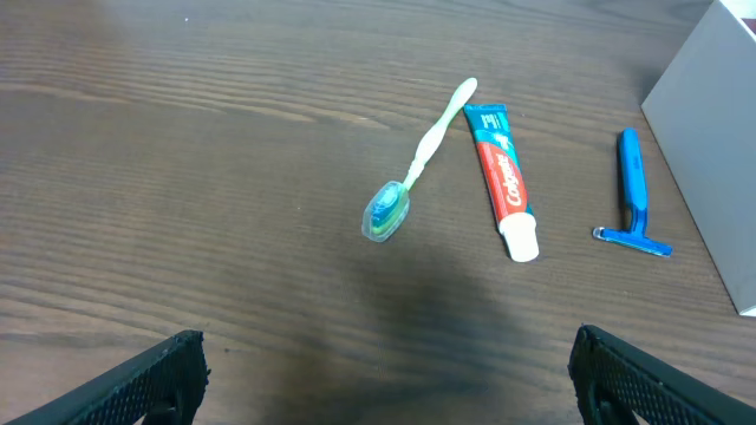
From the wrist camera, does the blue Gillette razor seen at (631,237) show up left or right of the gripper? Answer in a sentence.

Measured against the claw, the blue Gillette razor seen at (631,237) lies right.

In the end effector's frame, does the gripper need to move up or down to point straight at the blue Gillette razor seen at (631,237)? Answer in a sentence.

In the gripper's frame, the vertical direction toward the blue Gillette razor seen at (631,237) is down.

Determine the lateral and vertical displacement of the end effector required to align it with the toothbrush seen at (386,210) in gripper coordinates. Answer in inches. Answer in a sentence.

In the end effector's frame, pointing the fingers straight at the toothbrush seen at (386,210) calls for a shift of 0.2in to the right and 1.2in down.

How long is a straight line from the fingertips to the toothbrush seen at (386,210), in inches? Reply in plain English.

Straight-line range from the fingertips to the toothbrush seen at (386,210): 5.6in.

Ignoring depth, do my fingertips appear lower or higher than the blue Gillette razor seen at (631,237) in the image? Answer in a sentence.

The fingertips are lower in the image.

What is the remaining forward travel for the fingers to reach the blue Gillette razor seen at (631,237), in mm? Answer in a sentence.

Counting only the direction the gripper points, the blue Gillette razor seen at (631,237) is ahead of the jaw tips by 134mm.

